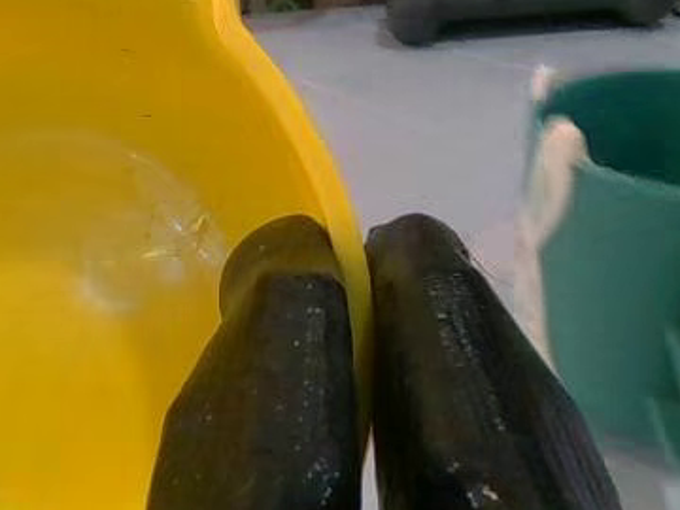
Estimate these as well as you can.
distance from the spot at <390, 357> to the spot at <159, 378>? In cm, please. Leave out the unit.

7

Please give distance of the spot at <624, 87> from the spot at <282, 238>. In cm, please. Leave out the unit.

18

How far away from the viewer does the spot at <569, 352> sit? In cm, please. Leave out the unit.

22

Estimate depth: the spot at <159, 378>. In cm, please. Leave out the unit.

13

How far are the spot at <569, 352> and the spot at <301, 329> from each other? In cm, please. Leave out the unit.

16

